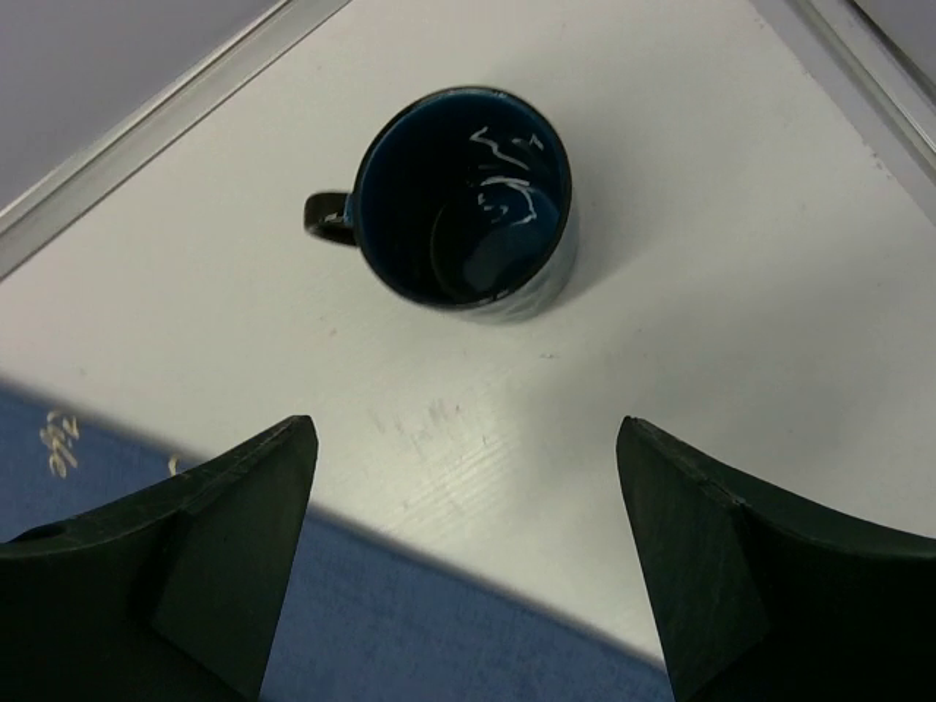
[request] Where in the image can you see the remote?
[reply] I can't find the remote in this picture.
